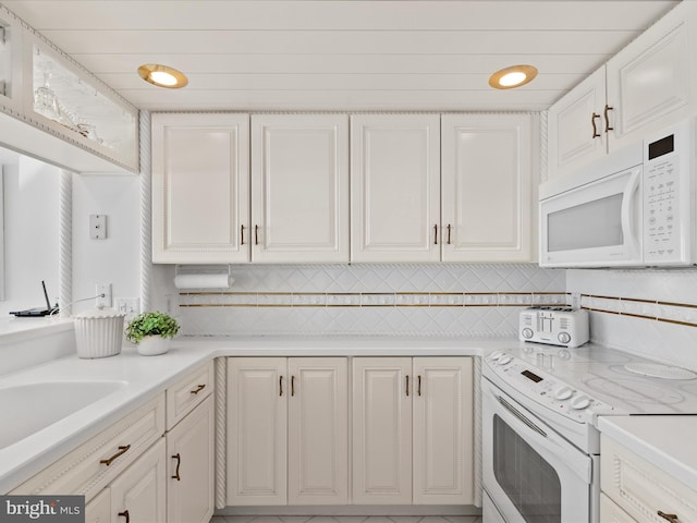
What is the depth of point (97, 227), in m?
2.090
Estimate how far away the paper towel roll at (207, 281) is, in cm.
225.8
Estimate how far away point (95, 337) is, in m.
1.768
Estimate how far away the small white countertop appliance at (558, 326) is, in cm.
200.0
